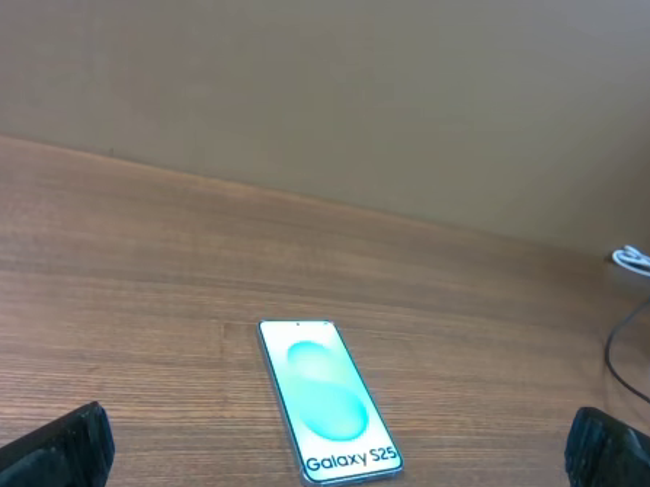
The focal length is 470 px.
the phone near 348,452 distance (gripper tips):
22.4 cm
